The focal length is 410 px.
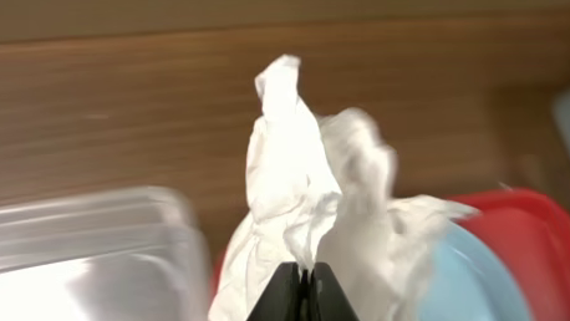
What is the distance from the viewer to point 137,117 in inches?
13.96

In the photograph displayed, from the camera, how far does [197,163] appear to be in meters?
0.34

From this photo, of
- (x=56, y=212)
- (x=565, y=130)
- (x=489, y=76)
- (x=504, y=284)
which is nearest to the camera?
(x=504, y=284)

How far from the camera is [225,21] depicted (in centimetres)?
39.0

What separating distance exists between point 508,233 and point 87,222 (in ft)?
1.11

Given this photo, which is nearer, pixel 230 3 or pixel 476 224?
pixel 476 224

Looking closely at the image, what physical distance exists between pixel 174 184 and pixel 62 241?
8.9cm

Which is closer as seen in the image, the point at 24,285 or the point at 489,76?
the point at 24,285

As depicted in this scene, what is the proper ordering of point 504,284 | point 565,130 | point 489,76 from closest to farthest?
1. point 504,284
2. point 565,130
3. point 489,76

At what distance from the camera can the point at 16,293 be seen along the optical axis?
0.974 ft

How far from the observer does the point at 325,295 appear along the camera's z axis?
75 mm

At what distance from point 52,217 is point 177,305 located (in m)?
0.12

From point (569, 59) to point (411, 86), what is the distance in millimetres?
190

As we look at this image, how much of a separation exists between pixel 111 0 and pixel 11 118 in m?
0.13

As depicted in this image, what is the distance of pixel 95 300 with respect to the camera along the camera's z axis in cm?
29.8

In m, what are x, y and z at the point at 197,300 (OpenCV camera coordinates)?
(-0.062, 0.099, 0.295)

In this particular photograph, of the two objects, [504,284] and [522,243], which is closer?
[504,284]

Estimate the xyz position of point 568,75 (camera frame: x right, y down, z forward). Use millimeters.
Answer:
(299, -90, 403)

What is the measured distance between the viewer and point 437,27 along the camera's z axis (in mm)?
415

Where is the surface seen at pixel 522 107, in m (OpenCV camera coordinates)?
(0.236, -0.052, 0.384)

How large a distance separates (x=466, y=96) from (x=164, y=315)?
327 mm

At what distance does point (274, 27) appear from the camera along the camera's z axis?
401mm

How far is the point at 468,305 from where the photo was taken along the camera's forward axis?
0.30 metres
